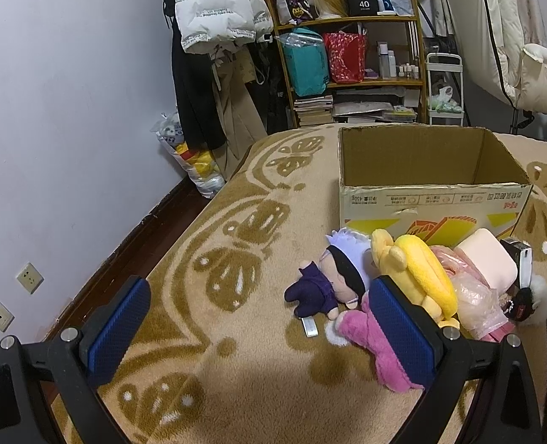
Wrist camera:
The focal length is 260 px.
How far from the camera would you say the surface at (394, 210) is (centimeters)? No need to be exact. 24cm
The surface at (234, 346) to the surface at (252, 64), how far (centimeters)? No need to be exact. 123cm
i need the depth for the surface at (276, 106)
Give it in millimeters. 1249mm
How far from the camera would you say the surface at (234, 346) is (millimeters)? 244mm
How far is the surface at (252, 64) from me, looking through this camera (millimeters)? 1094mm
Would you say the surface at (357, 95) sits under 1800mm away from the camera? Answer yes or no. yes
